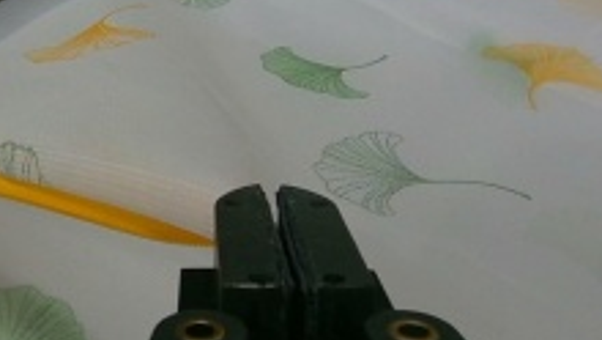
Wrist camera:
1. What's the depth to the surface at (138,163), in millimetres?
231mm.
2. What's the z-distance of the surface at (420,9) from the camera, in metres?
0.31m.
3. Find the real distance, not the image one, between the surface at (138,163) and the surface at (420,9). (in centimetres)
17cm.
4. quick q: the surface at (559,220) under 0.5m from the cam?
Yes.
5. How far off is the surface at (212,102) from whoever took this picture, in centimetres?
26cm.
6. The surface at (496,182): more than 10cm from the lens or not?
Yes.
